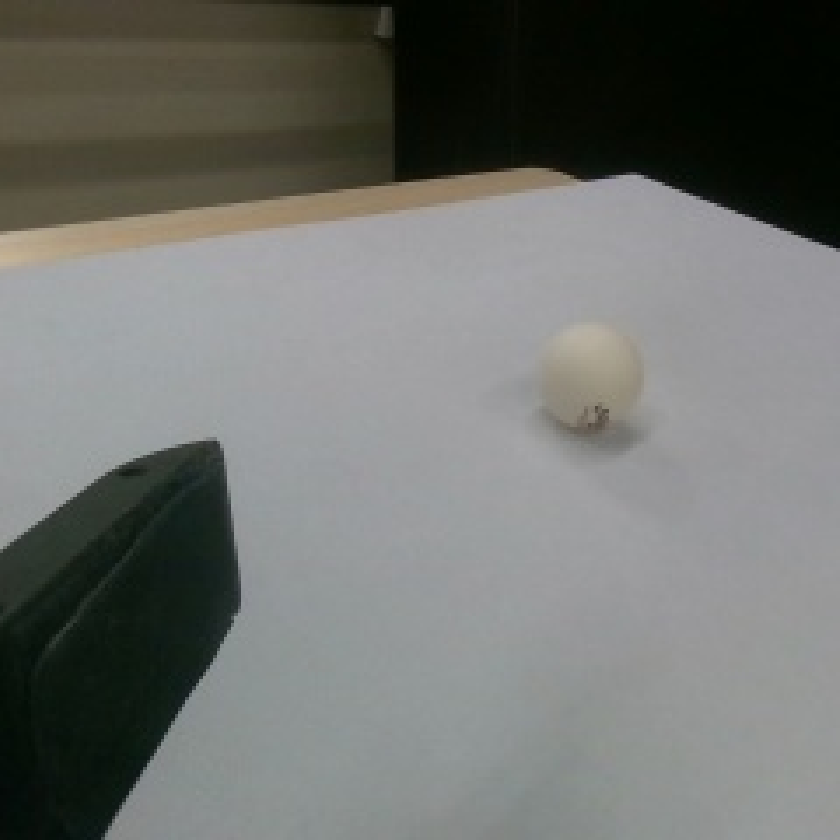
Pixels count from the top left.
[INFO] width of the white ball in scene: 0.036 metres
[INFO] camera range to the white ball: 0.273 metres
